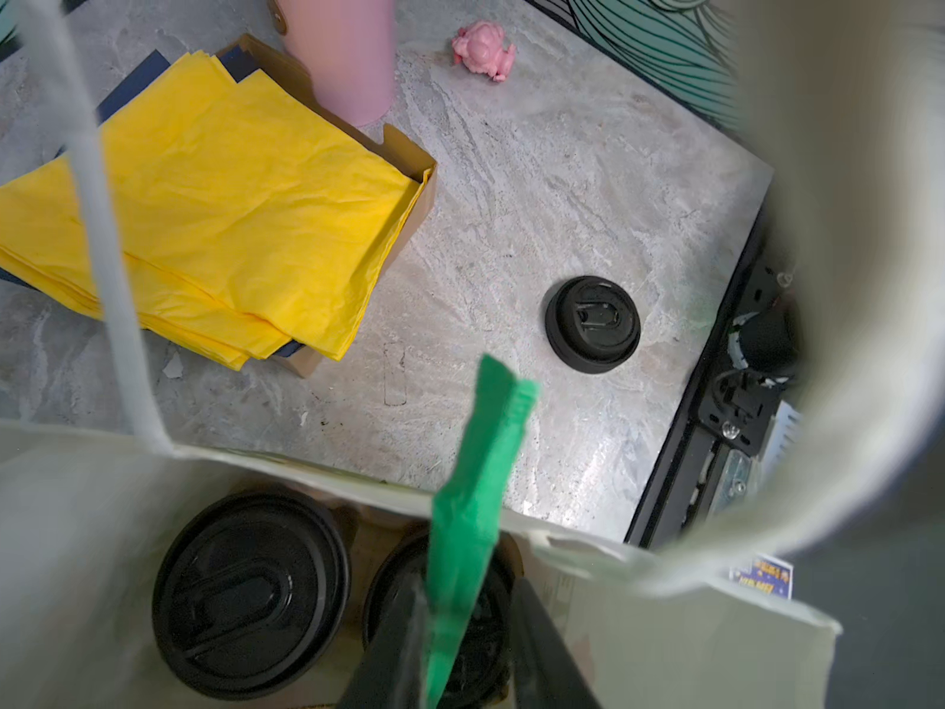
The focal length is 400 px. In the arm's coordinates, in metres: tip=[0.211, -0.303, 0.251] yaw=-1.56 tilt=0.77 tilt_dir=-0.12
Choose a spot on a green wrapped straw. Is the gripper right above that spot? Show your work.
Green wrapped straw: at (483, 467)
Going straight down, the gripper lands at: (461, 595)
Gap right in the image ~ -0.001 m
Gap up in the image ~ 0.025 m
Image right, in the arm's axes = (cos(yaw), sin(yaw)) = (cos(-1.56), sin(-1.56)) = (0.011, -1.000)
Image up, in the arm's axes = (-sin(yaw), cos(yaw)) = (1.000, 0.011)
Move = gap right * image right + gap up * image up = -0.001 * (0.011, -1.000) + 0.025 * (1.000, 0.011) = (0.025, 0.001) m
New position = tip + move = (0.211, -0.303) + (0.025, 0.001) = (0.236, -0.302) m
Distance to move = sqrt(0.025**2 + 0.001**2) = 0.025 m
Lined up (within 0.02 m)? 0.025 >= 0.02, so no
